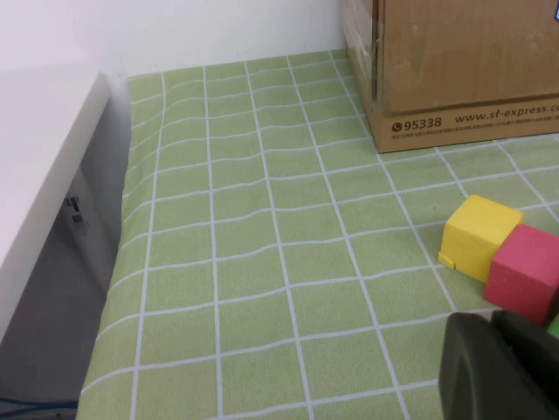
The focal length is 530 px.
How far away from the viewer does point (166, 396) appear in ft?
1.01

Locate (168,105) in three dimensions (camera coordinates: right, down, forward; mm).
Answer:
(-119, -124, 583)

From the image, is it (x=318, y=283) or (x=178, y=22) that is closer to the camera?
(x=318, y=283)

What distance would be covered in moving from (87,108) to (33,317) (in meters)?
0.53

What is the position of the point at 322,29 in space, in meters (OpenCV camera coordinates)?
(0.054, -0.220, 0.621)

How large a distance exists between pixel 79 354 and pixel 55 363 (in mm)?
58

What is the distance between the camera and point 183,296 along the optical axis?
0.36 meters

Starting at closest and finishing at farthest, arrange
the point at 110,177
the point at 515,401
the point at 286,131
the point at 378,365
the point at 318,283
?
the point at 515,401 → the point at 378,365 → the point at 318,283 → the point at 286,131 → the point at 110,177

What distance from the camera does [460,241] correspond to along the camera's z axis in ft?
1.11

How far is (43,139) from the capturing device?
51.9 centimetres

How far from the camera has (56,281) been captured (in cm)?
88.7

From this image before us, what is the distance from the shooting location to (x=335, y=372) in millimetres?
307

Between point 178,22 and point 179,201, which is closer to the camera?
point 179,201

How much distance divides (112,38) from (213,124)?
183 millimetres

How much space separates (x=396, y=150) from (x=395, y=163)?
0.01m

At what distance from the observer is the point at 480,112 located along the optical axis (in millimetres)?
439

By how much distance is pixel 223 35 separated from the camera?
61.9 cm

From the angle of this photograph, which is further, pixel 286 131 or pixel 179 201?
pixel 286 131

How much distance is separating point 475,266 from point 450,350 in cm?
25.1

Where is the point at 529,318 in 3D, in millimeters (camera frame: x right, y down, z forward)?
(151, 60, 316)

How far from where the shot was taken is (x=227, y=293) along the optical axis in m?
0.36

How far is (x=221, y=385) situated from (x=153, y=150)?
0.922 feet

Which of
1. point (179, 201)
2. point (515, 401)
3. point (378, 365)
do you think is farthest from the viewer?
point (179, 201)
